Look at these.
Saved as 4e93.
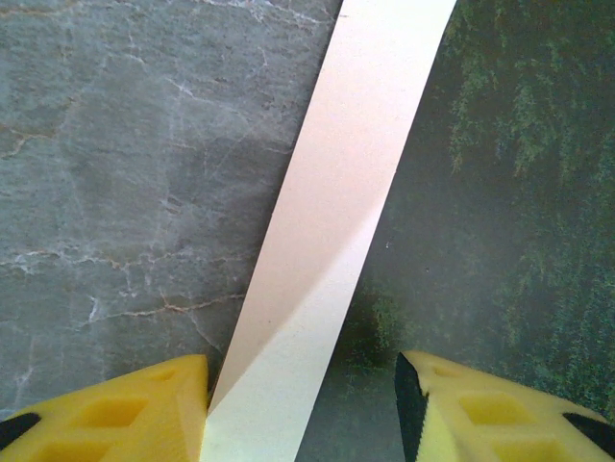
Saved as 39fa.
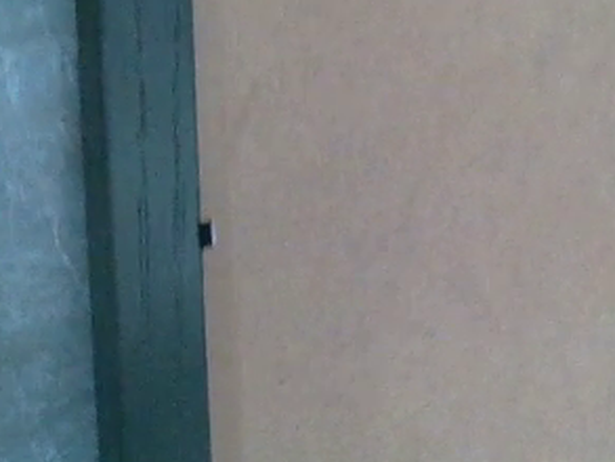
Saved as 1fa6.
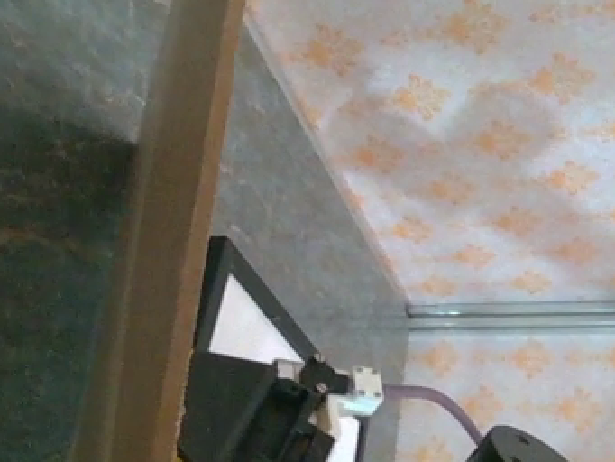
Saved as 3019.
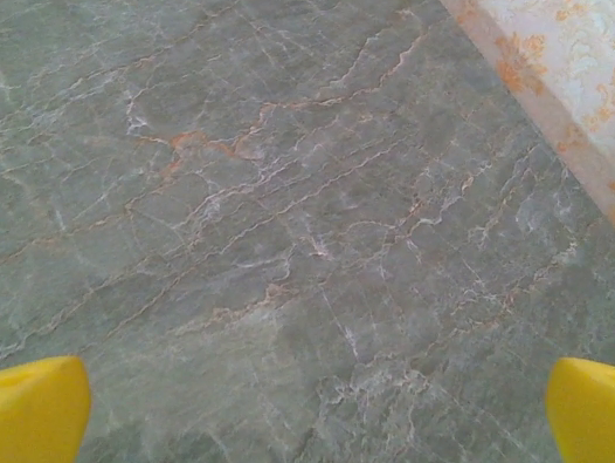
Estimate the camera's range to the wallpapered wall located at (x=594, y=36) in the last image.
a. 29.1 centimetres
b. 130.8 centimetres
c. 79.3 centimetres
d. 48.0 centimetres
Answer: a
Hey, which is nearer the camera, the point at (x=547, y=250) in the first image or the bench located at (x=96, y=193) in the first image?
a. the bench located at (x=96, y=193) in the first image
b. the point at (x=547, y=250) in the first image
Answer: a
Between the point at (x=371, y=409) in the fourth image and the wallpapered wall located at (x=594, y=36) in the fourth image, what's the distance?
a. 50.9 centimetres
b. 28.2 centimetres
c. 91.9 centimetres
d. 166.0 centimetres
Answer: b
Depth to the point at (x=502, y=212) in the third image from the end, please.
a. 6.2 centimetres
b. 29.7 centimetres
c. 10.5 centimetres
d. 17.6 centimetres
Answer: d
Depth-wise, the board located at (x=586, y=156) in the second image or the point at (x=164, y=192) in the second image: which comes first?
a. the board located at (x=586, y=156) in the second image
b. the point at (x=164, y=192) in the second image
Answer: b
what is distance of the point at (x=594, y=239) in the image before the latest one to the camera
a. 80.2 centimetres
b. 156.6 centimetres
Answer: a
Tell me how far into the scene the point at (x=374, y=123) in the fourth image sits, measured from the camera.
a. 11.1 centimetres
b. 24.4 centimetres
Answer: b
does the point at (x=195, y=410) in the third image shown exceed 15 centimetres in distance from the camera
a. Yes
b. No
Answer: a
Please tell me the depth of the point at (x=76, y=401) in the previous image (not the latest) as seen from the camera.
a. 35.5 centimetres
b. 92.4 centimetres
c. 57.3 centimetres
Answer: a
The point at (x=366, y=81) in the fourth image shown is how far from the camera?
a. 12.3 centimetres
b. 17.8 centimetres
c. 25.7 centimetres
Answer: c
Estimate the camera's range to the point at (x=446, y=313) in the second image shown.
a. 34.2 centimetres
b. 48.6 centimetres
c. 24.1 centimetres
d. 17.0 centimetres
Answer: d
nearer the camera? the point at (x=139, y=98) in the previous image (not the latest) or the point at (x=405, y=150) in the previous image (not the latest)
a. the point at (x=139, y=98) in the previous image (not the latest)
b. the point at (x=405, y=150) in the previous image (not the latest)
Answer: a
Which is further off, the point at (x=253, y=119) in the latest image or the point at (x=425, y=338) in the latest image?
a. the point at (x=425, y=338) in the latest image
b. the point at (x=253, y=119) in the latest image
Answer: b
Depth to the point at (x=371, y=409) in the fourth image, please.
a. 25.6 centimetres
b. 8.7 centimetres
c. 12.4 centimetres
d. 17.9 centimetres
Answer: d
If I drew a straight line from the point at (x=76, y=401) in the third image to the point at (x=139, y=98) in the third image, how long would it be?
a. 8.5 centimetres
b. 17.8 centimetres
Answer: b
